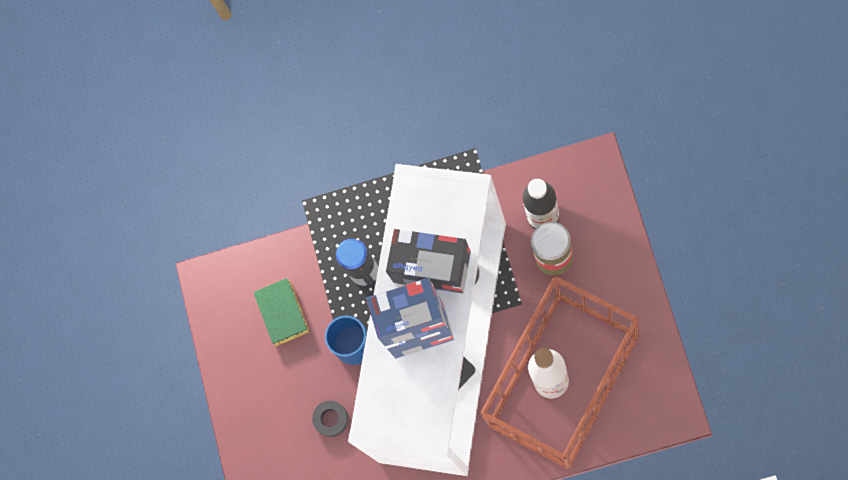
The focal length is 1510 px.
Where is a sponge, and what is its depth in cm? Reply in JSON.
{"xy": [281, 312], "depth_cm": 266.3}
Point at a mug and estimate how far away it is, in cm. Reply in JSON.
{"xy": [346, 339], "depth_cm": 265.7}
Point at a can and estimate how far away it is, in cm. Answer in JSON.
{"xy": [357, 262], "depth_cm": 255.4}
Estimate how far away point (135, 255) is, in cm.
353.3
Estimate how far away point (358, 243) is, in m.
2.562
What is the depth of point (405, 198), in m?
2.402
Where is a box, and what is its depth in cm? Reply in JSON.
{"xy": [410, 318], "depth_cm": 217.5}
